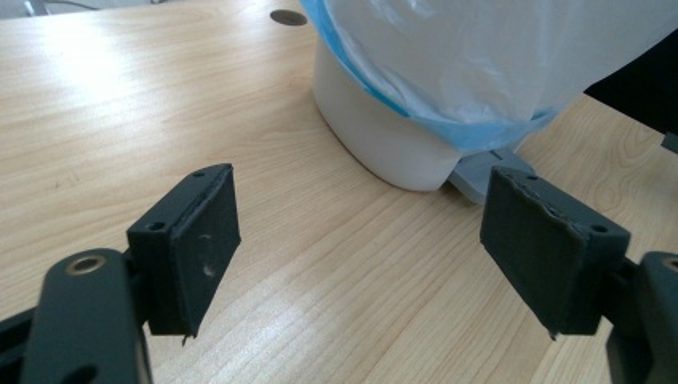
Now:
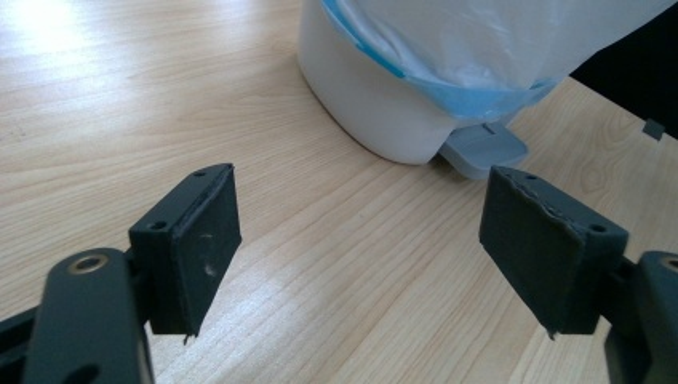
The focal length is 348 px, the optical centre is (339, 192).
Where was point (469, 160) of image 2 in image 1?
[476, 187]
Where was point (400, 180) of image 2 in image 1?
[412, 207]
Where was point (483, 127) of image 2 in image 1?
[491, 153]
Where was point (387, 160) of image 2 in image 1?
[399, 188]
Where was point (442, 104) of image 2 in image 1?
[446, 139]
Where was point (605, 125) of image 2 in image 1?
[620, 141]
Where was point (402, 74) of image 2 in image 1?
[407, 114]
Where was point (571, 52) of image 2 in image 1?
[567, 85]
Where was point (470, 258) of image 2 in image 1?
[481, 281]
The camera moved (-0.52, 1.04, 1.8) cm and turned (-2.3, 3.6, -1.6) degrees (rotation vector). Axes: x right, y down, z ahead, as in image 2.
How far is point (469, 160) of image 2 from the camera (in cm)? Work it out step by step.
In image 1: (476, 187)
Lens distortion: small
Corrected for the turn = (476, 187) rotated by (2.3, -3.6, 1.6) degrees = (452, 177)
Shift in x = 452 - 469 = -17 px
Pixels from centre = 452 - 339 = 113 px
Depth = (focal length · move right - pixels from centre · move ahead) / shift = (348 · (-0.52) - 113 · 1.8) / (-17) = (-180.96 - 203.4) / (-17) = -384.36 / (-17) = 22.6 cm
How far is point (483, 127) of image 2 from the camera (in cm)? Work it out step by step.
In image 1: (491, 153)
Lens distortion: small
Corrected for the turn = (491, 153) rotated by (2.3, -3.6, 1.6) degrees = (467, 144)
Shift in y = 144 - 127 = 17 px
Pixels from centre = 144 - 192 = -48 px
Depth = (focal length · move down - pixels from centre · move ahead) / shift = (348 · 1.04 - (-48) · 1.8) / 17 = (361.92 - (-86.4)) / 17 = 448.32 / 17 = 26.4 cm
